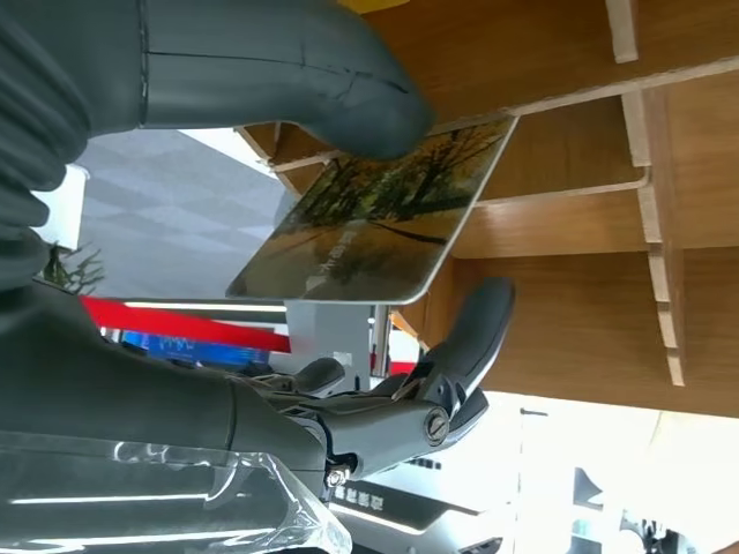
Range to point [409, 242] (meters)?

0.093 m

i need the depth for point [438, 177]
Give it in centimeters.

10.6 cm

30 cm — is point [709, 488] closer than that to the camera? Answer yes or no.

No

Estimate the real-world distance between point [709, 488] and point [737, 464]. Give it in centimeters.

4.8 cm

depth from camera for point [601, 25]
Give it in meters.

0.101 m

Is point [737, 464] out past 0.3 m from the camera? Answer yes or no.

Yes

